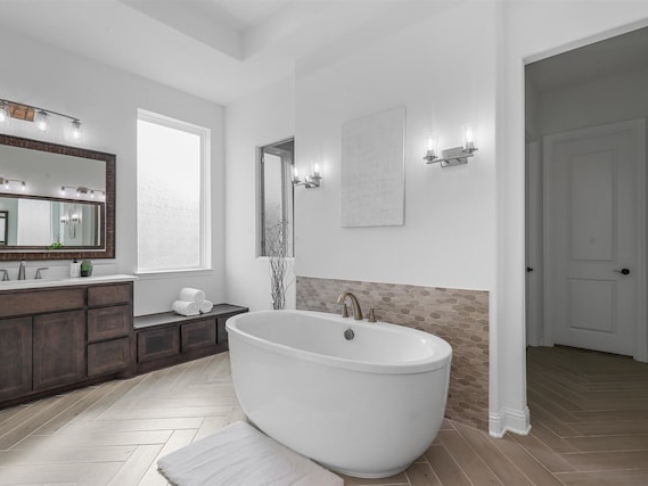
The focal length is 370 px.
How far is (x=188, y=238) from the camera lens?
447 cm

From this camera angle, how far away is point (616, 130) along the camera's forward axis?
12.4ft

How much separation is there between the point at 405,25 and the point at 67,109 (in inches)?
120

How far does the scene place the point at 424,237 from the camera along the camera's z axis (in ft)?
8.83

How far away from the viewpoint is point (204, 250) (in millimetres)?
4599

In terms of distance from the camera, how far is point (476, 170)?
2429 mm

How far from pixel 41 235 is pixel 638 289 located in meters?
5.59

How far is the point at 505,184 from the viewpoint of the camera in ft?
7.93

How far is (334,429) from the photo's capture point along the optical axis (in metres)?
1.87

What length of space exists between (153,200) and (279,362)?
9.51 ft

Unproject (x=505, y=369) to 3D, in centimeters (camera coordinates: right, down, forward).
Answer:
(117, 82, 240)

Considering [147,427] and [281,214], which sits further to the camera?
[281,214]

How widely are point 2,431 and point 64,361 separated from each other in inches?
24.6

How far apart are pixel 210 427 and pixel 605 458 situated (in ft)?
7.63

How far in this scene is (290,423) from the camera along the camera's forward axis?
205cm

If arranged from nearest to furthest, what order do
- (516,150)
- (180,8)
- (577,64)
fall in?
(516,150), (180,8), (577,64)

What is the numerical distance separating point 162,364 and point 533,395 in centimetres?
328

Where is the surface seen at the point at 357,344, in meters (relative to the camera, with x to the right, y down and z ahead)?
(0.24, 0.73, 2.66)

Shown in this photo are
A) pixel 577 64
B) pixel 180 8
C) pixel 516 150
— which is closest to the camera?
pixel 516 150

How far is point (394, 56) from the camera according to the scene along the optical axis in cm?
286

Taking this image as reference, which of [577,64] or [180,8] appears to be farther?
[577,64]

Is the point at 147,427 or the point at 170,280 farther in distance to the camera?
the point at 170,280

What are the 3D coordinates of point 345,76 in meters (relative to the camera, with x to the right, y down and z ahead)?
(0.18, -1.42, 3.16)
